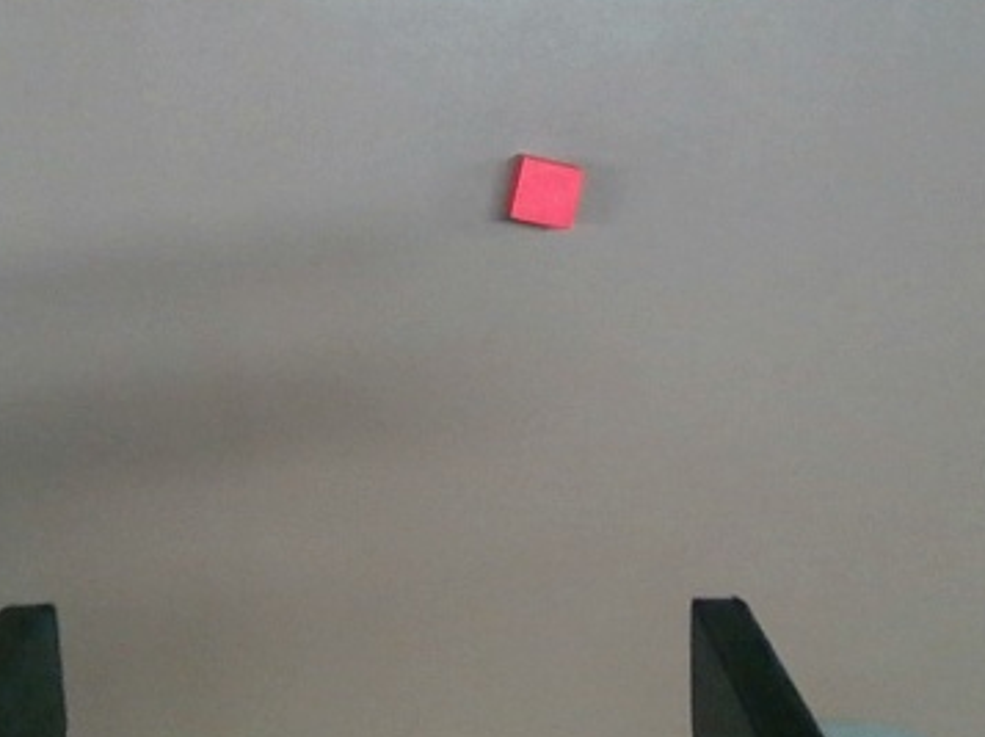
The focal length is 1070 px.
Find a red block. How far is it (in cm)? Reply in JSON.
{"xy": [547, 189], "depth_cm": 62.6}
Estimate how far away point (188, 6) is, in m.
0.620
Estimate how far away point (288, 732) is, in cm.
69.2
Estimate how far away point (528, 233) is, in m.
0.645
